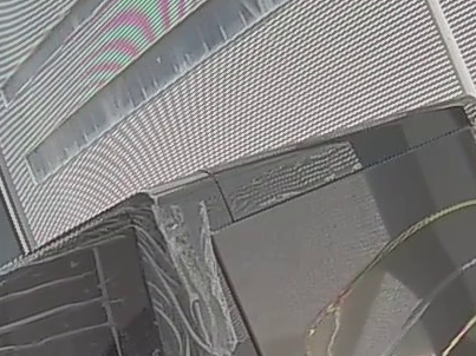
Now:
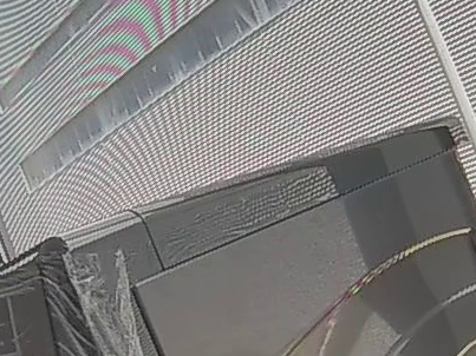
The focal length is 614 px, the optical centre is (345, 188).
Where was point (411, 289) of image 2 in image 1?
[430, 257]
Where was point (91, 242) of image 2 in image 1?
[169, 196]
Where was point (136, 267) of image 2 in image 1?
[214, 217]
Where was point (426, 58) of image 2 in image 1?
[432, 43]
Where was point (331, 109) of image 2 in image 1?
[353, 92]
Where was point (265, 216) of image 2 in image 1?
[315, 179]
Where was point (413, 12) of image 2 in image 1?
out of view
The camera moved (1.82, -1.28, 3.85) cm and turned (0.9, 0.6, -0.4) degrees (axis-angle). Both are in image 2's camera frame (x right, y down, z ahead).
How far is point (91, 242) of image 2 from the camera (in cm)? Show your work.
Match in image 1: (169, 196)
Lens distortion: too large to triangulate
Depth ~ 22.4 cm
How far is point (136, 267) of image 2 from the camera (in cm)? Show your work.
Match in image 1: (214, 217)
Lens distortion: too large to triangulate
Depth ~ 23.1 cm
